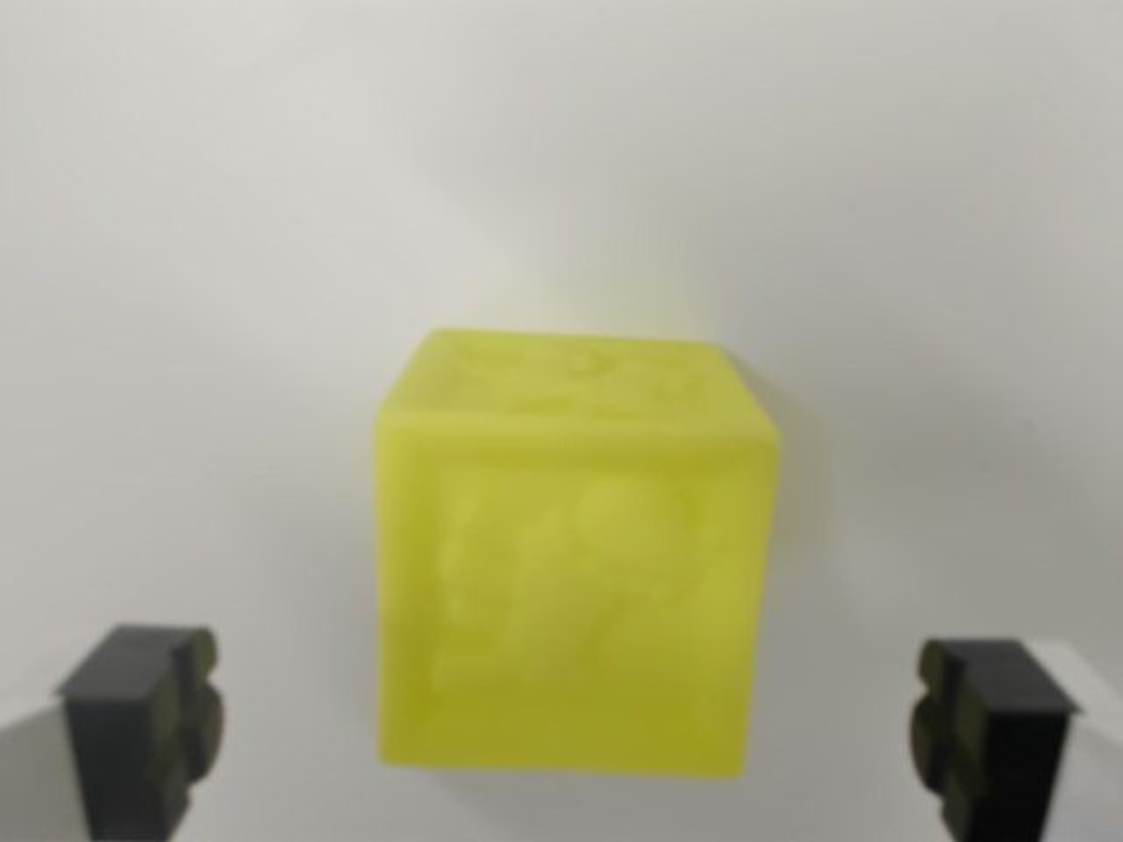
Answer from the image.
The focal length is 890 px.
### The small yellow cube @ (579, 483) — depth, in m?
About 0.121 m.

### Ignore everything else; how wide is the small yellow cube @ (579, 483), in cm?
About 5.3 cm.

